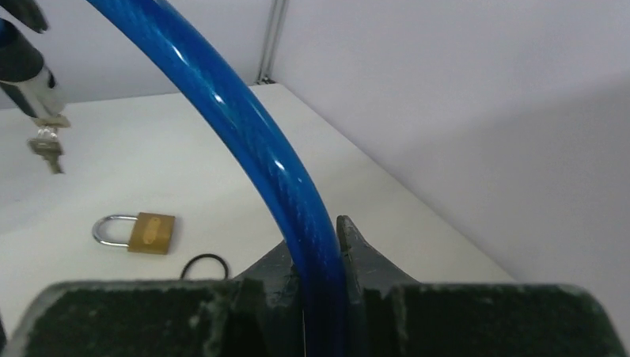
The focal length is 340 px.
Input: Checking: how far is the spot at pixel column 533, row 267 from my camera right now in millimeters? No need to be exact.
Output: Around 644 millimetres.
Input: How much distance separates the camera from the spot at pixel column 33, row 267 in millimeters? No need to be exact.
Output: Around 422 millimetres.
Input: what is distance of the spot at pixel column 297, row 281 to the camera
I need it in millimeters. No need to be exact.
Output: Around 82 millimetres.
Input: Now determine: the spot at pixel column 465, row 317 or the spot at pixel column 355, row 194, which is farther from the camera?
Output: The spot at pixel column 355, row 194.
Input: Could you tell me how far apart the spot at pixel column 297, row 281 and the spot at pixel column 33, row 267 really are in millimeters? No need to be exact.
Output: Around 488 millimetres.
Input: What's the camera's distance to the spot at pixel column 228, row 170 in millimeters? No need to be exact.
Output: Around 655 millimetres.
